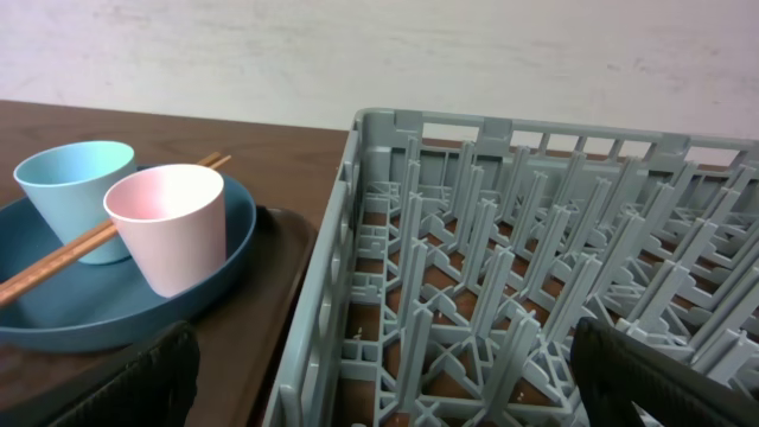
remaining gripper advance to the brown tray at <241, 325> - 15 cm
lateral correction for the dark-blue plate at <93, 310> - left
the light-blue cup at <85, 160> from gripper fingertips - 34 cm
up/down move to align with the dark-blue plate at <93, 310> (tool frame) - 11 cm down
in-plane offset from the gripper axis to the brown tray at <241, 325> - 10 cm to the left and 12 cm down
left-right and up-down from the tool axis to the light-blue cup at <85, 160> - 24 cm to the left and 2 cm down
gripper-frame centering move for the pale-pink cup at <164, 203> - 17 cm to the left and 5 cm down
